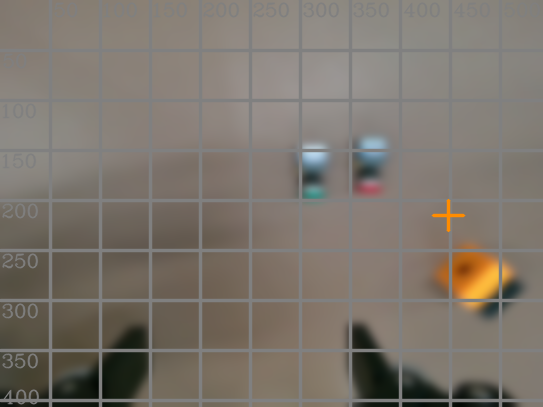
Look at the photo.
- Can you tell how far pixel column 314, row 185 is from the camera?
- That's 48.9 centimeters.
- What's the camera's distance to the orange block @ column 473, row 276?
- It's roughly 48.6 centimeters from the lens.
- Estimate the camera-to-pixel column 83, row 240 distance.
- Maybe 52.3 centimeters.
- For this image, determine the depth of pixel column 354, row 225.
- Depth: 53.2 centimeters.
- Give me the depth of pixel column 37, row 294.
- 54.0 centimeters or so.
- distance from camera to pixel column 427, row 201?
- That's 52.7 centimeters.
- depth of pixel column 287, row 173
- The camera is 51.0 centimeters from pixel column 287, row 173.
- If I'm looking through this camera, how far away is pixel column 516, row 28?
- Looks like 47.3 centimeters.
